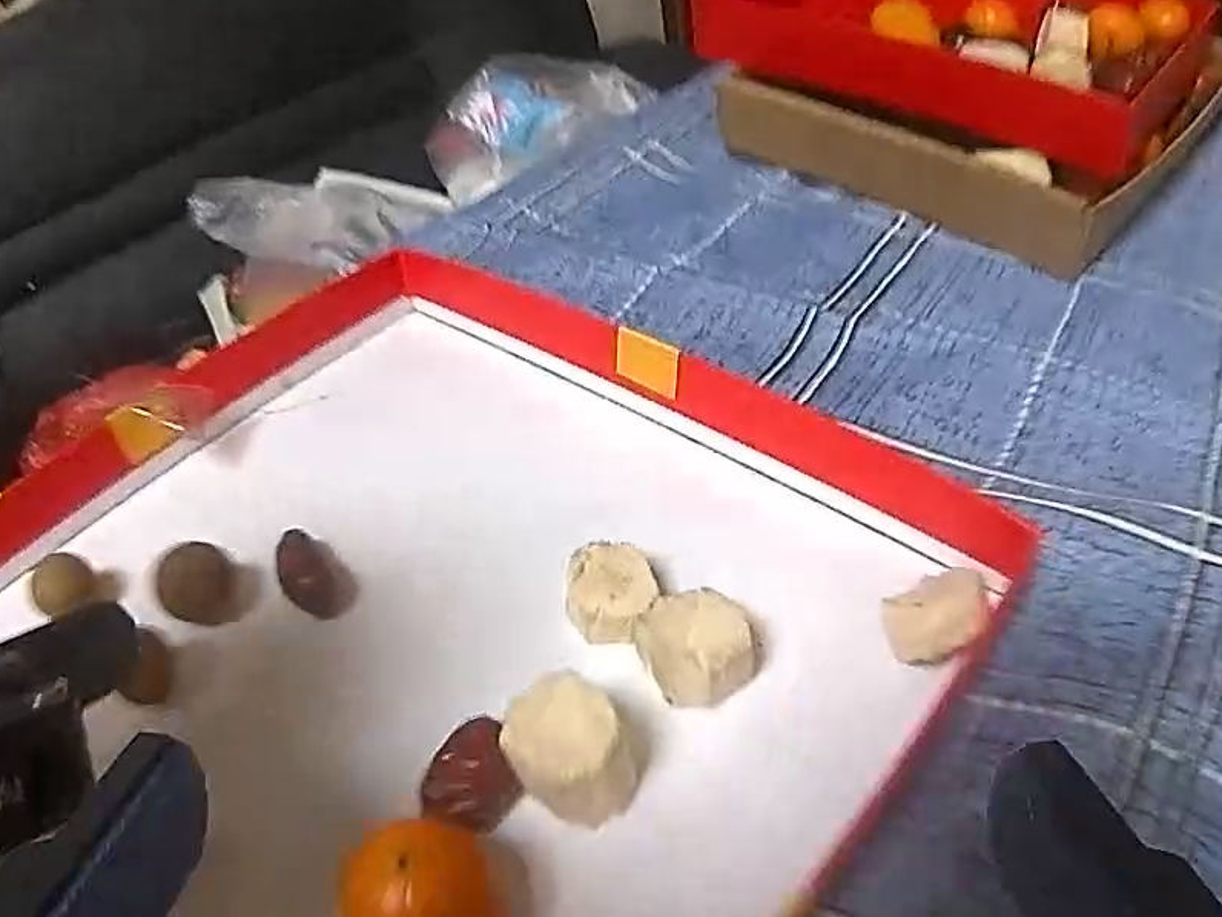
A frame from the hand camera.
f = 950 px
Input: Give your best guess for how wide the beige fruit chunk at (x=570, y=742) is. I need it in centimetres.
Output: From the image, the width of the beige fruit chunk at (x=570, y=742) is estimated at 2.5 centimetres.
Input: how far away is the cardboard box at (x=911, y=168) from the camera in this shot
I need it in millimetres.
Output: The camera is separated from the cardboard box at (x=911, y=168) by 386 millimetres.
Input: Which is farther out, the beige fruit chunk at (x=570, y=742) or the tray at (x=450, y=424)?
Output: Checking the beige fruit chunk at (x=570, y=742) against the tray at (x=450, y=424), the farther from the camera turns out to be the tray.
